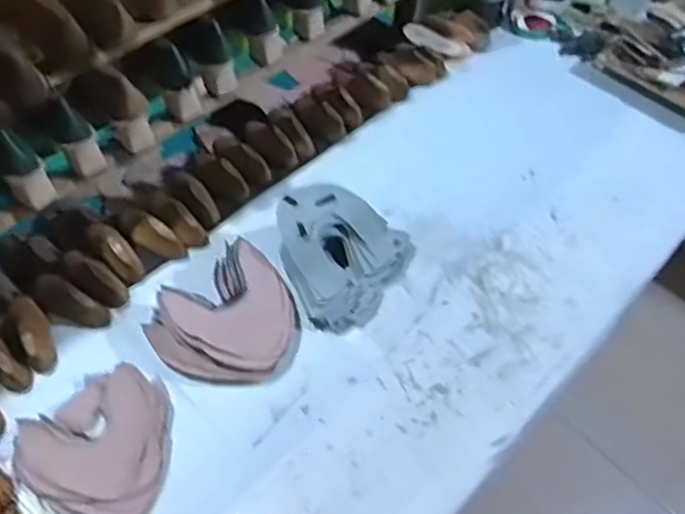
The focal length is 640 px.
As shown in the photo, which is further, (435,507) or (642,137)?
(642,137)

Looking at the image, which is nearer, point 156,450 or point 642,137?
point 156,450

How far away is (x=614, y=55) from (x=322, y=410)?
989mm

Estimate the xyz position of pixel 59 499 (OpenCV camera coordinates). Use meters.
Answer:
(-0.364, 0.313, 0.826)

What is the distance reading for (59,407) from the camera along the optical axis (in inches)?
34.79

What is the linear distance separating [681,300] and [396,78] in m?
1.280

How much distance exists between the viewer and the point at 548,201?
3.783 feet

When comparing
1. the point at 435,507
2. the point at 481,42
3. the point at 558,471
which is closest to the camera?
the point at 435,507

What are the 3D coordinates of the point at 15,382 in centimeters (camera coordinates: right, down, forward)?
(-46.2, 17.7, 90.8)

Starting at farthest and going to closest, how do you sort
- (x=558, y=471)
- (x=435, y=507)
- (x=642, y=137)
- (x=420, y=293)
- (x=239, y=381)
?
(x=558, y=471) > (x=642, y=137) > (x=420, y=293) > (x=239, y=381) > (x=435, y=507)

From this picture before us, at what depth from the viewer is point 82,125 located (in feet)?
3.298

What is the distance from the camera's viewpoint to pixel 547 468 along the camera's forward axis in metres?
1.695

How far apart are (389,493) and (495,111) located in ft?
2.727

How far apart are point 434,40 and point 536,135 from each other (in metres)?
0.315

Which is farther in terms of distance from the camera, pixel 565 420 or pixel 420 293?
pixel 565 420

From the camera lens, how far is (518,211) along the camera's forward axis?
116.2 centimetres

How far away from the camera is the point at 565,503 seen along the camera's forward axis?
166.1cm

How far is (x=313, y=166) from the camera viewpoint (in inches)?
47.38

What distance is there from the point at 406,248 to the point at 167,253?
1.278ft

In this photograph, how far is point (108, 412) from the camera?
2.897 feet

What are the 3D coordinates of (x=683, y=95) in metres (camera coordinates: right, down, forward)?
(0.689, -0.327, 1.297)

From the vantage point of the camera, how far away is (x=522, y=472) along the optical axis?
1.675 meters

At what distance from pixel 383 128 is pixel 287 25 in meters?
0.271
